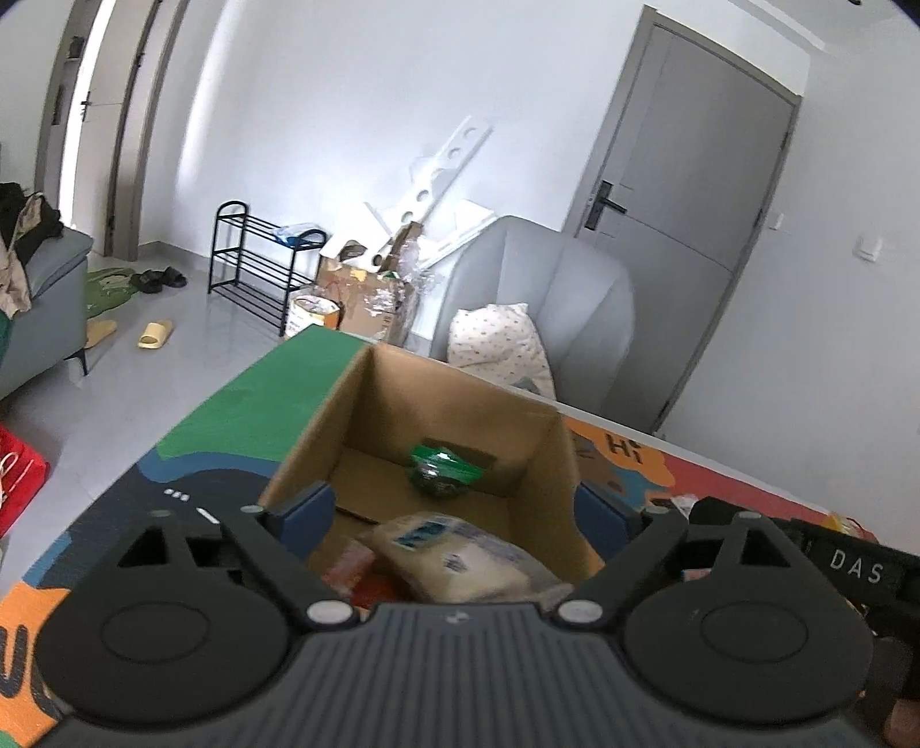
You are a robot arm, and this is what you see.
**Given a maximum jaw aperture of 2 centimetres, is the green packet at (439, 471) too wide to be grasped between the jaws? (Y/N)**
Y

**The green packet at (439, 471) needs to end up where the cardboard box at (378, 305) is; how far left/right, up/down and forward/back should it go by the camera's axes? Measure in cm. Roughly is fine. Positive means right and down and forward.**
(-32, -42, 151)

